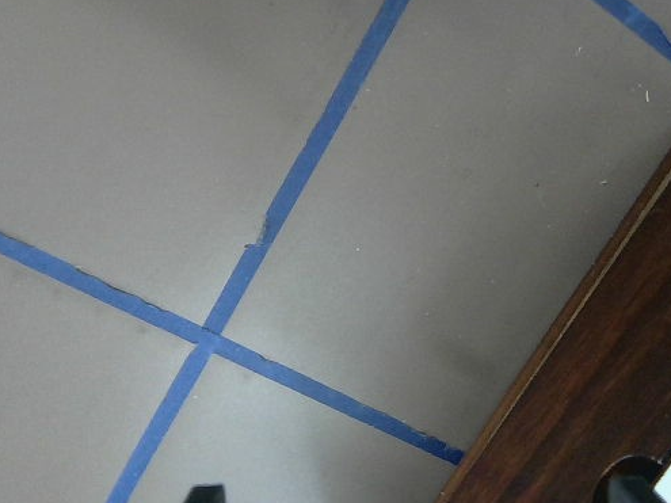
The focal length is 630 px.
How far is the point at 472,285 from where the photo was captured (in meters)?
0.329

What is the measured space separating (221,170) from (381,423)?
0.161m

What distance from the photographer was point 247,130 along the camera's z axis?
0.974 feet

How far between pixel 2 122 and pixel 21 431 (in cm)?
15.3

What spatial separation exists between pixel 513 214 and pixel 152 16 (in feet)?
0.642

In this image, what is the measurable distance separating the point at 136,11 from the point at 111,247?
0.107m

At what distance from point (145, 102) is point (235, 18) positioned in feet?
0.181

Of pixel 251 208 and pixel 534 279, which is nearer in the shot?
pixel 251 208

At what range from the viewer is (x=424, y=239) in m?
0.320

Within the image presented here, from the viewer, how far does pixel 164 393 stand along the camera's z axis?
32.6cm

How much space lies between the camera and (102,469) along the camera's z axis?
0.333 m

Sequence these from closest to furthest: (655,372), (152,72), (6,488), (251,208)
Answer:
(655,372), (152,72), (251,208), (6,488)

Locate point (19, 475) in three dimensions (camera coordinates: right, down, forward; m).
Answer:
(-0.162, 0.115, 0.329)

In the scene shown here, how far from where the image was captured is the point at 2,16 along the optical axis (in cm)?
27.4

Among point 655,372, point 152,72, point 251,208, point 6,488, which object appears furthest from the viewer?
point 6,488

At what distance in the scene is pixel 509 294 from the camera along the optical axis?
33.2 cm

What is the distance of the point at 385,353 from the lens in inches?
13.14

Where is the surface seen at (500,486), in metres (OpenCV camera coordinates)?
(0.083, 0.119, 0.311)

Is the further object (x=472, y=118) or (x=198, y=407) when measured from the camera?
(x=198, y=407)

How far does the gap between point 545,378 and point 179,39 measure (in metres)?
0.242

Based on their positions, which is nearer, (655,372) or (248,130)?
(655,372)

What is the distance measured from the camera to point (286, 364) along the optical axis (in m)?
0.329

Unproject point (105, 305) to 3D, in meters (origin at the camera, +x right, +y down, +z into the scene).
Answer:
(-0.112, 0.026, 0.311)
